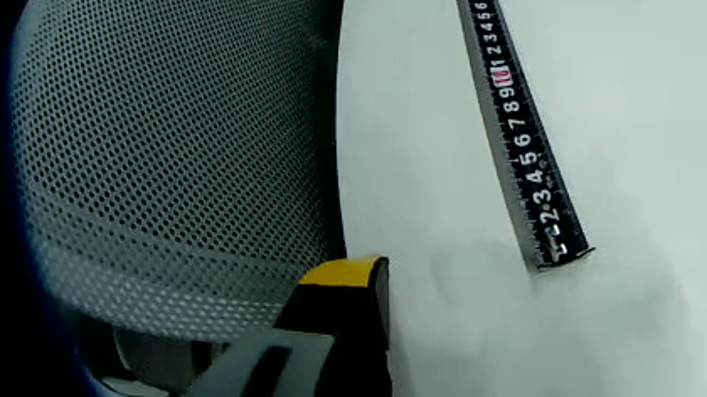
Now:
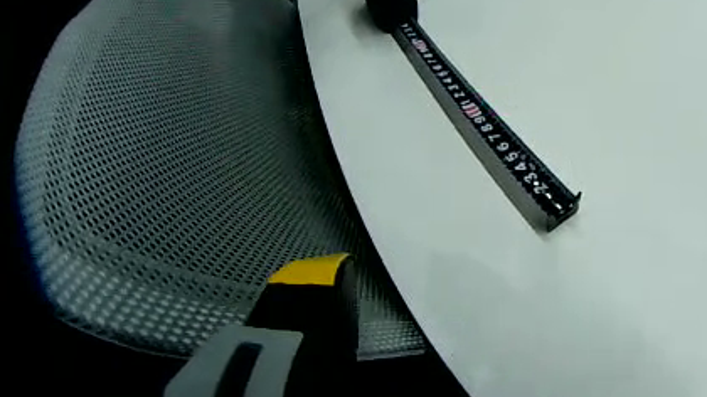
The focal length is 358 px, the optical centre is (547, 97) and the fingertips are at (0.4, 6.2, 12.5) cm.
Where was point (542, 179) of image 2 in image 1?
[556, 204]
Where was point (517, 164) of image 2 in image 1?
[532, 171]
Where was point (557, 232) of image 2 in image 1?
[552, 276]
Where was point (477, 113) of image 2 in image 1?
[506, 82]
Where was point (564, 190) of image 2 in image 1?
[577, 232]
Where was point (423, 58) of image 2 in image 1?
out of view
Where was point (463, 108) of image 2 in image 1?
[491, 71]
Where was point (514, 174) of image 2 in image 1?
[521, 185]
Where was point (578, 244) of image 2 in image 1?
[572, 298]
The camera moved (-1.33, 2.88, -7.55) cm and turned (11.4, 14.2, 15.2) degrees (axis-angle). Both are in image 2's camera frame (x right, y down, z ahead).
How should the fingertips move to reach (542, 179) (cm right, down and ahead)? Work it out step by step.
Same point in image 1: (556, 204)
Lens distortion: small
Corrected for the turn = (556, 204) rotated by (-11.4, -14.2, -15.2) degrees = (505, 295)
Disparity in y = 295 - 179 = 116 px
Pixels from centre = 295 - 97 = 198 px
Depth = (focal length * move down - pixels from centre * move ahead) / disparity = (358 * 2.88 - 198 * (-7.55)) / 116 = (1031.04 - (-1494.9)) / 116 = 2525.94 / 116 = 21.8 cm
Right of the camera = (x - centre x) * depth / focal length = (542 - 547) * 21.8 / 358 = -0.3 cm
Down from the camera = (y - centre y) * depth / focal length = (179 - 97) * 21.8 / 358 = 5.0 cm
Offset = (right, down, depth) - fingertips = (-0.3, 5.0, 21.8) - (0.4, 6.2, 12.5) = (-0.7, -1.2, 9.3) cm
Would closing now pinch that exact spot? no
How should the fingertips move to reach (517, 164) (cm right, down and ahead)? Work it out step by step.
Same point in image 1: (532, 171)
Lens distortion: small
Corrected for the turn = (532, 171) rotated by (-11.4, -14.2, -15.2) degrees = (470, 267)
Disparity in y = 267 - 164 = 103 px
Pixels from centre = 267 - 97 = 170 px
Depth = (focal length * move down - pixels from centre * move ahead) / disparity = (358 * 2.88 - 170 * (-7.55)) / 103 = (1031.04 - (-1283.5)) / 103 = 2314.54 / 103 = 22.5 cm
Right of the camera = (x - centre x) * depth / focal length = (517 - 547) * 22.5 / 358 = -1.9 cm
Down from the camera = (y - centre y) * depth / focal length = (164 - 97) * 22.5 / 358 = 4.2 cm
Offset = (right, down, depth) - fingertips = (-1.9, 4.2, 22.5) - (0.4, 6.2, 12.5) = (-2.3, -2.0, 10.0) cm
Would closing now pinch that exact spot? no
